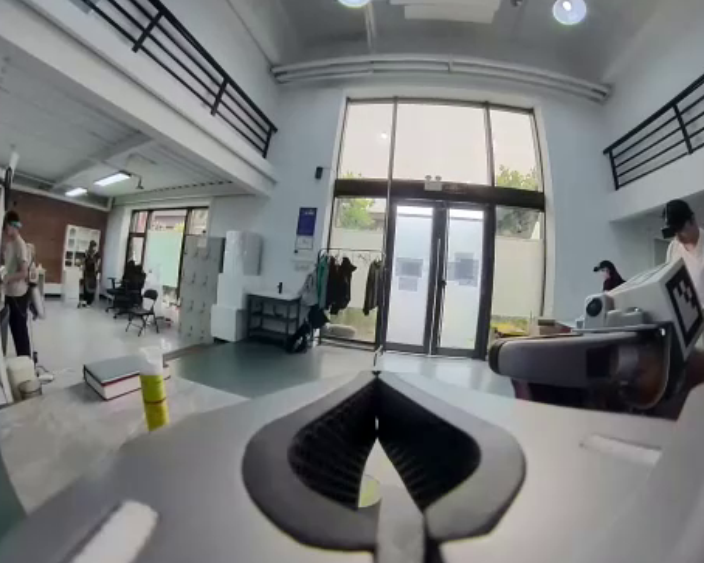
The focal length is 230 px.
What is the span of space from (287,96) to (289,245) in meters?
2.953

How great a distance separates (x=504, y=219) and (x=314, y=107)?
381.9 cm

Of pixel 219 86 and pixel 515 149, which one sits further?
pixel 515 149

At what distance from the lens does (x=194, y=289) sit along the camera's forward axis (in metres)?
3.529

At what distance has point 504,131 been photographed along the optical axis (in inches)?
122.01

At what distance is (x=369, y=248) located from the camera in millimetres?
3617

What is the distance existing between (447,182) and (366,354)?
2962 millimetres

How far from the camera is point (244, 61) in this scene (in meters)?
2.607

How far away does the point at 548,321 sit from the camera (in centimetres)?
256.3

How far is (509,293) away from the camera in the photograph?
3.166 m

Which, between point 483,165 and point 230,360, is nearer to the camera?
point 230,360

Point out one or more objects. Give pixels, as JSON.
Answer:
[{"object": "cup", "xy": [363, 490]}]

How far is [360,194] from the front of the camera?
11.758 ft

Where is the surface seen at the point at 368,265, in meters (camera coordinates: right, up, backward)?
(0.251, 0.239, -3.614)

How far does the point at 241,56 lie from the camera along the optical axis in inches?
98.96

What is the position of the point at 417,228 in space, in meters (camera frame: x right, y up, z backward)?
(1.022, 0.815, -3.466)

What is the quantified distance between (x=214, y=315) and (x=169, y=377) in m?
2.969

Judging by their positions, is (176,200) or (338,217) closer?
(338,217)
